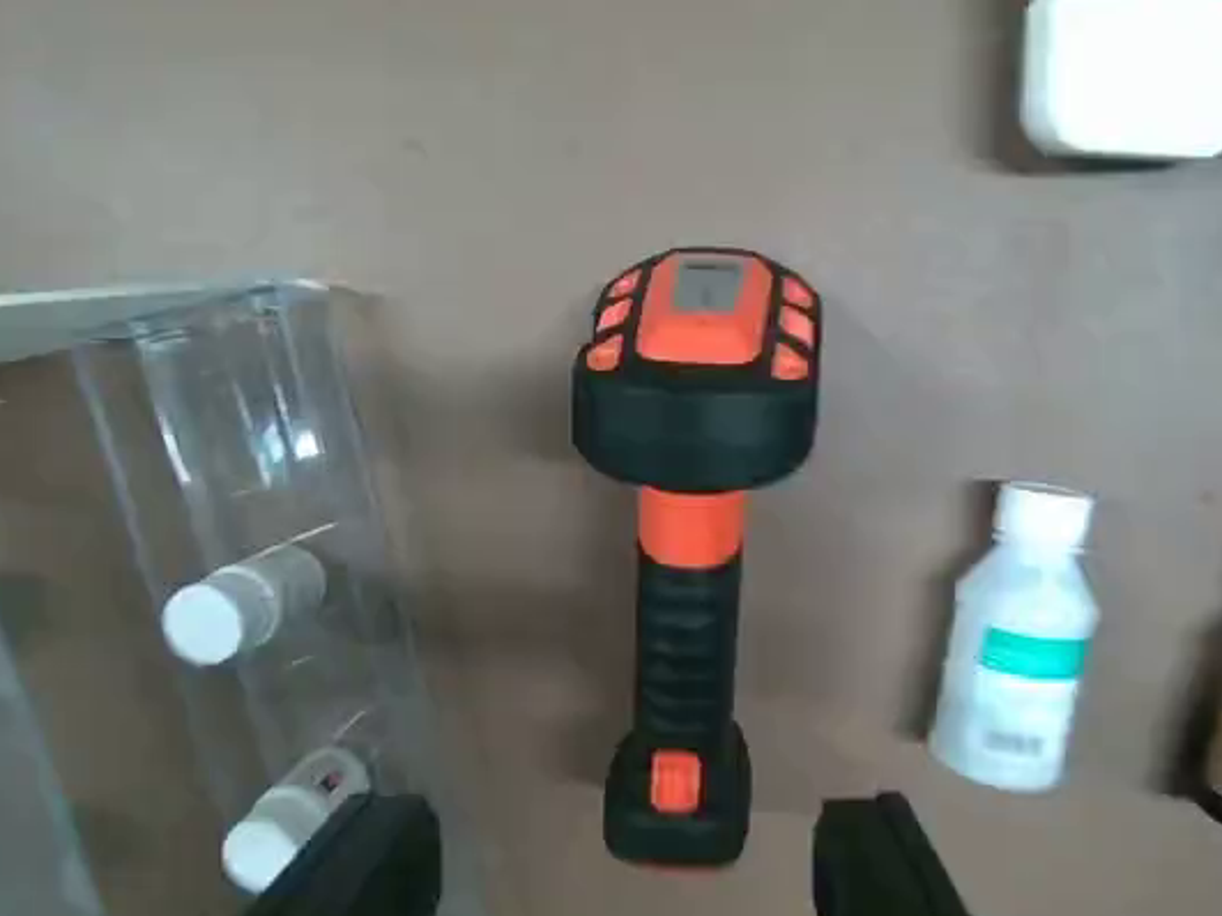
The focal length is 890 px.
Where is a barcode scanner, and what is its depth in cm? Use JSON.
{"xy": [691, 551], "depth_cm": 25.2}
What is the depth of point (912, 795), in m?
0.347
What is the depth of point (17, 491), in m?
0.347
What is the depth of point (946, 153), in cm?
29.5
